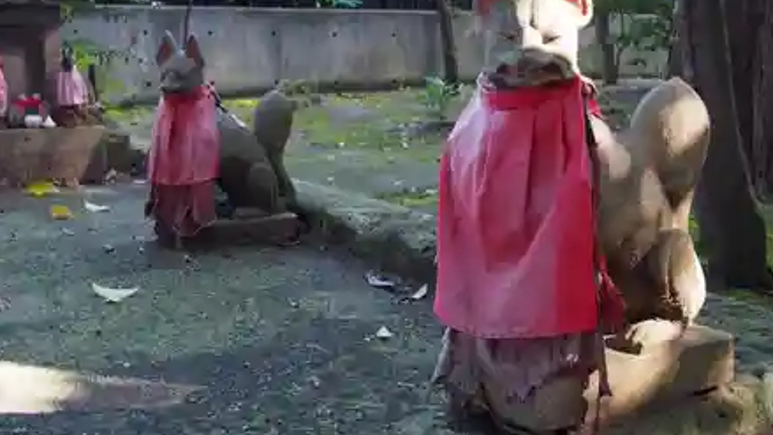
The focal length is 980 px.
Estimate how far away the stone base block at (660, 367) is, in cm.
246.7
